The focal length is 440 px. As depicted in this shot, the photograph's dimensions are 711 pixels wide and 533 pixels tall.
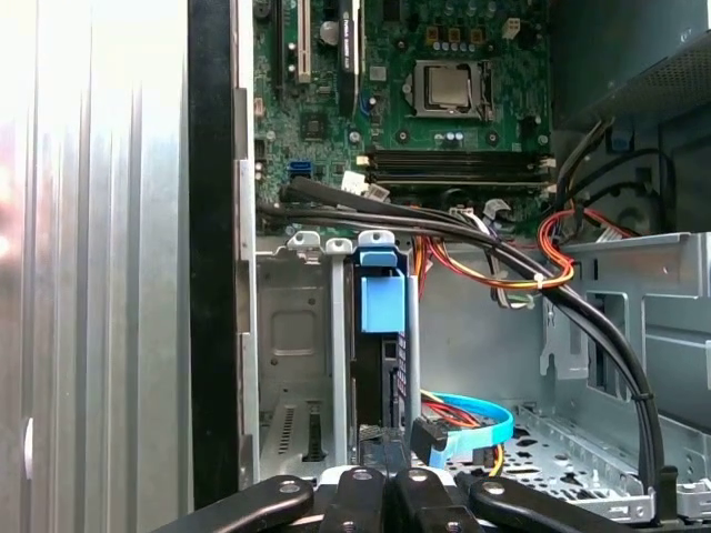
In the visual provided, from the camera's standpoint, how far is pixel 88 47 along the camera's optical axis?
0.351 meters

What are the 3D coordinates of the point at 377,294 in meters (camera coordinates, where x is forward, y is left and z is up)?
(0.207, -0.010, -0.011)

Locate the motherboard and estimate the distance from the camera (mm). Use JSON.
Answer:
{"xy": [433, 78], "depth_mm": 349}

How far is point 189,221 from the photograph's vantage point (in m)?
0.184

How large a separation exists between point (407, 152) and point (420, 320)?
0.137 metres

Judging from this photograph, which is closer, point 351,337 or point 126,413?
point 351,337

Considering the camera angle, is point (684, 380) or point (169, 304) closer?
point (684, 380)

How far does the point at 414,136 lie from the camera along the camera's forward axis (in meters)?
0.352

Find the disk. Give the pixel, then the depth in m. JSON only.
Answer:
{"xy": [380, 322], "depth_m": 0.207}

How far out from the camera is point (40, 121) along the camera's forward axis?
0.345m

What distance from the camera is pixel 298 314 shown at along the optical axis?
1.172 ft

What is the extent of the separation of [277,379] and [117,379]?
0.416ft

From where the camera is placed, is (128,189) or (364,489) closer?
(364,489)

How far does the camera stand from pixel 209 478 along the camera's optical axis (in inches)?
7.18

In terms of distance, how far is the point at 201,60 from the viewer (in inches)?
7.25

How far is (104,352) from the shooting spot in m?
0.346

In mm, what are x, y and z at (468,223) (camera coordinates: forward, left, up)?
(299, -76, 33)

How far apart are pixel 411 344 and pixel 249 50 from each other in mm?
157

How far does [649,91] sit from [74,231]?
437mm
